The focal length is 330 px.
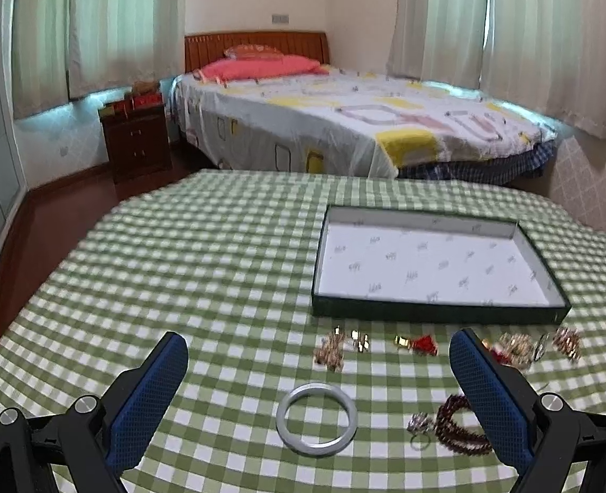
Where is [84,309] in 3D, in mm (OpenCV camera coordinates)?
(-287, 82, 350)

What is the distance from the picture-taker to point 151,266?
0.428 metres

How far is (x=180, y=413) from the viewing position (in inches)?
9.87

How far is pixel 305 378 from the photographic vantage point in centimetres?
28.9

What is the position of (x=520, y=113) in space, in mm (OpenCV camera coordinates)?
(1260, -781, 1461)

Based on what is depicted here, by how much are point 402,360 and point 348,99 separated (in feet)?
3.568

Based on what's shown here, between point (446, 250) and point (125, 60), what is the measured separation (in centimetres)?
243.3

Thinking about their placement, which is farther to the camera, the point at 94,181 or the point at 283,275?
the point at 94,181

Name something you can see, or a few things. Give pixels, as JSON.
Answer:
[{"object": "pale bangle", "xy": [316, 426]}, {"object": "small silver ring", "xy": [419, 425]}]

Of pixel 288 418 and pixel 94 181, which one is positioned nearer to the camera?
pixel 288 418

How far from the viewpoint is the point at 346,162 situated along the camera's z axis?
81.7 cm

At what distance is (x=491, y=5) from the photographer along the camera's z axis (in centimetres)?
129.7

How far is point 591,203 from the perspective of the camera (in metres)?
1.287

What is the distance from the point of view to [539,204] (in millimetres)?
640

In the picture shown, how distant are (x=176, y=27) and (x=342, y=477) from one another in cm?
260.2

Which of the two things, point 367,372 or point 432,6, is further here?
point 432,6

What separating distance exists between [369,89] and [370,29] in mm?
1261

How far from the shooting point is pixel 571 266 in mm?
416
